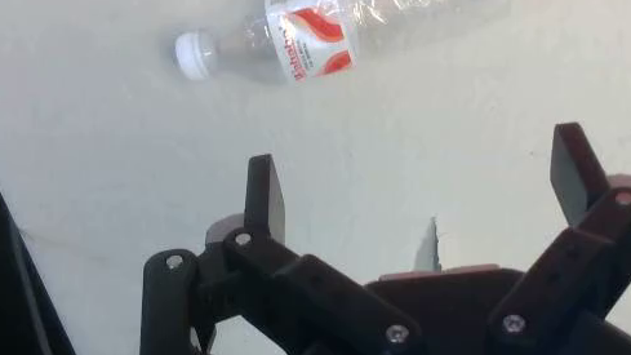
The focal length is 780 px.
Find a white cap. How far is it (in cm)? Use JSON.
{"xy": [196, 58], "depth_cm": 54.2}
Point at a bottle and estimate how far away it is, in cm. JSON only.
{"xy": [332, 14], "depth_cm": 50.4}
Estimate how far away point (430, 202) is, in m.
0.686
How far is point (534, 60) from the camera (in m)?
0.591
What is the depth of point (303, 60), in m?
0.523
